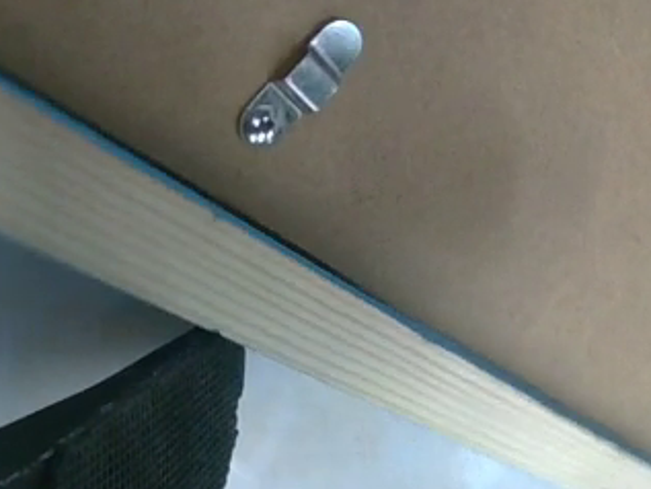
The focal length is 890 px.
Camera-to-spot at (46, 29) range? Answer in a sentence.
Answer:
The camera sees the spot at (46, 29) at a depth of 121 millimeters.
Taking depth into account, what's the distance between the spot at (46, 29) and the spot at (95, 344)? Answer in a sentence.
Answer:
The Euclidean distance from the spot at (46, 29) to the spot at (95, 344) measures 50 millimeters.
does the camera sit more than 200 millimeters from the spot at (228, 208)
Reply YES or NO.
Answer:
NO
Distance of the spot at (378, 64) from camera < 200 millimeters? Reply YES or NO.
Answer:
YES
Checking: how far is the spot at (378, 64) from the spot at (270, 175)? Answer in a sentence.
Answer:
The distance separating the spot at (378, 64) and the spot at (270, 175) is roughly 25 millimeters.
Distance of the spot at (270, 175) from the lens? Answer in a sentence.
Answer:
The camera sees the spot at (270, 175) at a depth of 146 millimeters.
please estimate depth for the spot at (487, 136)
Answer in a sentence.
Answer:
Along the camera's viewing axis, the spot at (487, 136) is 165 millimeters out.
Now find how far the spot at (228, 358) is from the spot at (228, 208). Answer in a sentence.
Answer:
In the real scene, the spot at (228, 208) and the spot at (228, 358) are separated by 24 millimeters, point to point.
